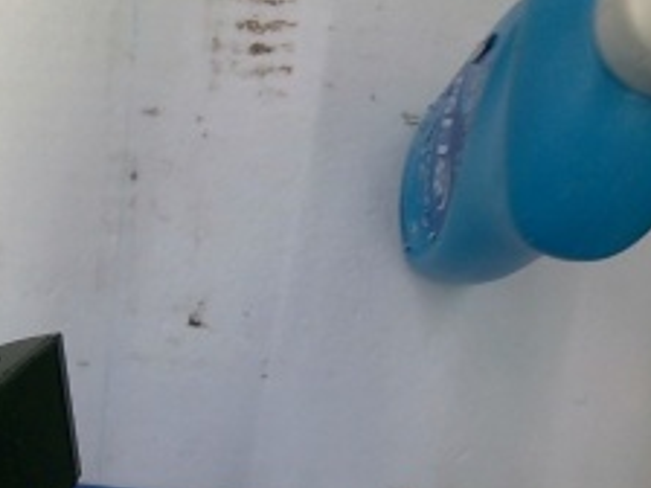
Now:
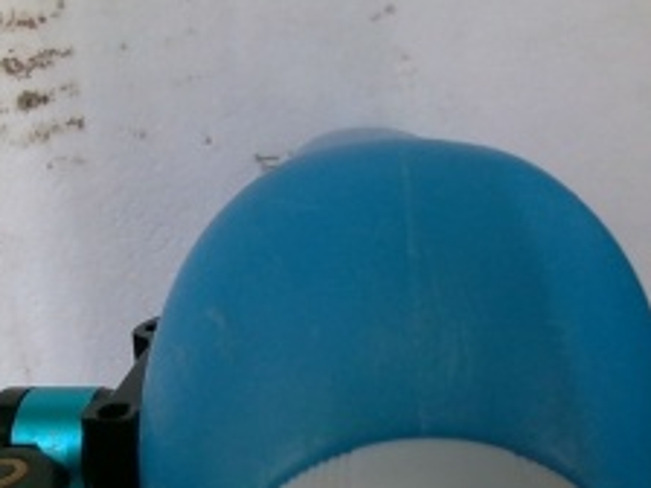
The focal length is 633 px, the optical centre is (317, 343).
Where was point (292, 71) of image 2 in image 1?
[437, 65]
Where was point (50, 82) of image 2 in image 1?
[275, 40]
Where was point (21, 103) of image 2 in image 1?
[252, 49]
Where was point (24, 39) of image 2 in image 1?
[266, 10]
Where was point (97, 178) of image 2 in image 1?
[290, 108]
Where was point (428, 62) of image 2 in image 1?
hidden
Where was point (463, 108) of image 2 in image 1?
hidden
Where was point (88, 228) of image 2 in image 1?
[275, 141]
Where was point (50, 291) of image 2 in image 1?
[234, 182]
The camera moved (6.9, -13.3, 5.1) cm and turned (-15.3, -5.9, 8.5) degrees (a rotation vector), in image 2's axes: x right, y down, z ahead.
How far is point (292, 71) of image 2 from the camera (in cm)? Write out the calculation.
Match in image 1: (437, 65)
Lens distortion: small
With the camera's turn undone = (437, 65) rotated by (15.3, 5.9, -8.5) degrees = (469, -205)
Disparity in y = -205 - 71 = -276 px
Pixels from centre = -205 - 343 = -548 px
Depth = (focal length * move down - pixels from centre * move ahead) / disparity = (633 * (-13.3) - (-548) * 5.1) / (-276) = (-8418.9 - (-2794.8)) / (-276) = -5624.1 / (-276) = 20.4 cm
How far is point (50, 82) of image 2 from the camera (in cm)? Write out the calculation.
Match in image 1: (275, 40)
Lens distortion: small
With the camera's turn undone = (275, 40) rotated by (15.3, 5.9, -8.5) degrees = (272, -194)
Disparity in y = -194 - 82 = -276 px
Pixels from centre = -194 - 343 = -537 px
Depth = (focal length * move down - pixels from centre * move ahead) / disparity = (633 * (-13.3) - (-537) * 5.1) / (-276) = (-8418.9 - (-2738.7)) / (-276) = -5680.2 / (-276) = 20.6 cm
